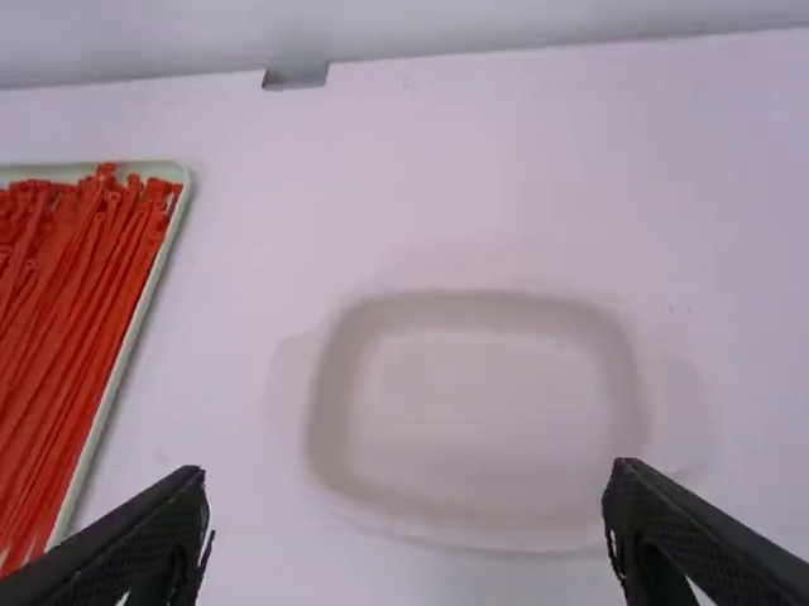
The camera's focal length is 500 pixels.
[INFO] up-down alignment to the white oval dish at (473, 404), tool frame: Down by 11 cm
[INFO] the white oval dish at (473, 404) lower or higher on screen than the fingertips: Higher
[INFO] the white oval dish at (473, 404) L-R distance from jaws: Right by 4 cm
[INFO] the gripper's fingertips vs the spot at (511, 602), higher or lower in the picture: Higher
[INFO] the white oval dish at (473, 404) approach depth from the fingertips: 18 cm
